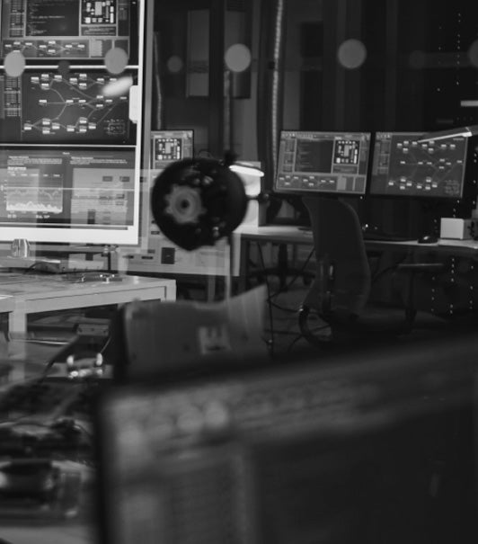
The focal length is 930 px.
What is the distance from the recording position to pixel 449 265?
472 centimetres

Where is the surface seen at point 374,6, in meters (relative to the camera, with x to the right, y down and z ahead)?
(0.82, -1.60, 5.63)

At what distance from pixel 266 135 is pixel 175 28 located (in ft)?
2.90

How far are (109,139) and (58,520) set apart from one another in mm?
2959

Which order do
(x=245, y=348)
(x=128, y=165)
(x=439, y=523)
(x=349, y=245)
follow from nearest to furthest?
(x=439, y=523) < (x=245, y=348) < (x=128, y=165) < (x=349, y=245)

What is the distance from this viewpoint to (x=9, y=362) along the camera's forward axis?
151 cm

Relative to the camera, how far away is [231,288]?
17.5 ft

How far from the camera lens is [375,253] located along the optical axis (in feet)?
15.1

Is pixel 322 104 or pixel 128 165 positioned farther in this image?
pixel 322 104

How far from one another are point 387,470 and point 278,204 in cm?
487

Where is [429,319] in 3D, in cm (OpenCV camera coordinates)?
(79, 20, 391)

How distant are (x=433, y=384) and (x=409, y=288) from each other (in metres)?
4.36

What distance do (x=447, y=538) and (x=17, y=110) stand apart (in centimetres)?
348

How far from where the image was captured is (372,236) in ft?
15.2

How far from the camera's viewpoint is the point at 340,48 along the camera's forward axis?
18.9ft

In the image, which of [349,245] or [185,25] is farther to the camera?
[185,25]

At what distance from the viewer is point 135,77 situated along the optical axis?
3.63 meters

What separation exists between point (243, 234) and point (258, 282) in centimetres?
42

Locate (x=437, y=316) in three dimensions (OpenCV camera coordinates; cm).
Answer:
(87, 19, 411)

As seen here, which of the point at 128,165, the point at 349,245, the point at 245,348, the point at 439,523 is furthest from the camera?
the point at 349,245

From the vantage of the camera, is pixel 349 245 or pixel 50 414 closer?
pixel 50 414

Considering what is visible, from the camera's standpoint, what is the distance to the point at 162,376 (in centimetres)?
41

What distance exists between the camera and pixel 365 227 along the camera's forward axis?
5.24 m
